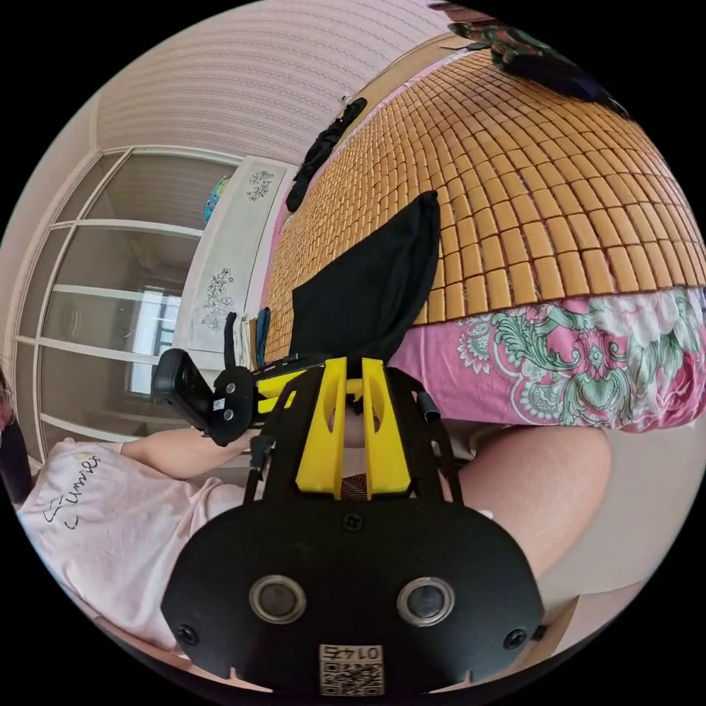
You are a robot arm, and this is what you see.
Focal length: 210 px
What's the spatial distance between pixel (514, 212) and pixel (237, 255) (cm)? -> About 167.4 cm apart.
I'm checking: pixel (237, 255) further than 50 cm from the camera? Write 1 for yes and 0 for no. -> 1
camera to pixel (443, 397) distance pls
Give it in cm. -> Estimated at 22.5 cm.
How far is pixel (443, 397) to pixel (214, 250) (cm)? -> Around 173.4 cm.
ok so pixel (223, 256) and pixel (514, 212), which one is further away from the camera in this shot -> Pixel (223, 256), by depth.
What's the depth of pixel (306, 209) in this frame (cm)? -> 82.2 cm.
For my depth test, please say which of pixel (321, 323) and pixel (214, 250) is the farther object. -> Pixel (214, 250).
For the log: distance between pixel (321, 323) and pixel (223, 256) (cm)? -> About 138.4 cm.
